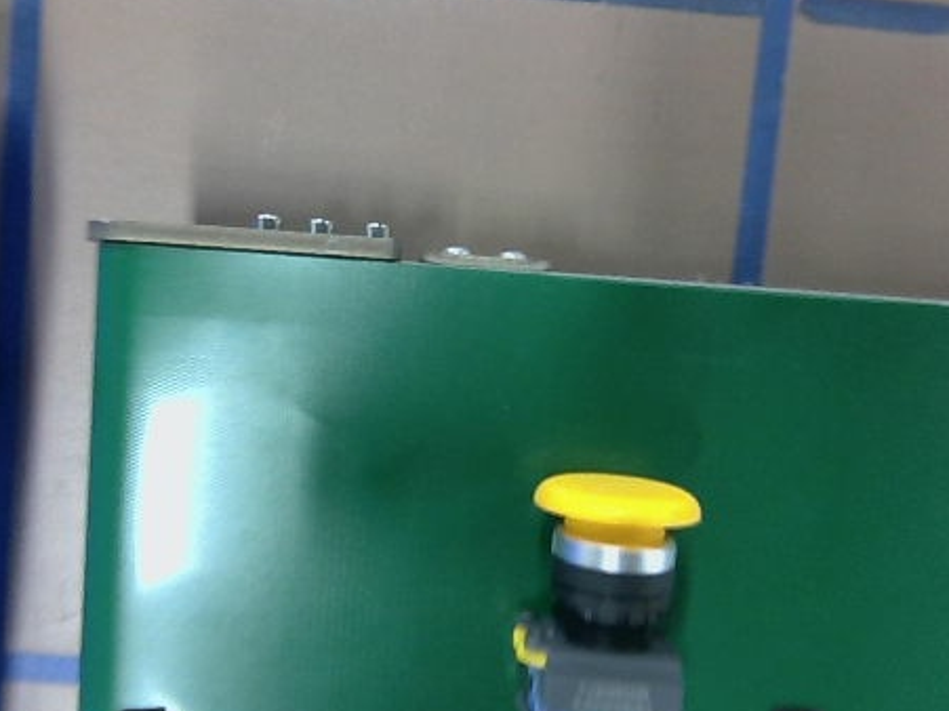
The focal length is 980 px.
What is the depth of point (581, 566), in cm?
24.5
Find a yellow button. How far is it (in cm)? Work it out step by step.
Location: (621, 510)
Edge pixels: (534, 499), (699, 520)
Span in the image = √((699 - 534)² + (520 - 499)²) = 166 px
True span ≈ 4.2 cm
Depth = focal length × true span / span in the image = 980 × 4.2 / 166 = 24.8 cm
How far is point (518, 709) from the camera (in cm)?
25.5
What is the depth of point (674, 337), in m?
0.250
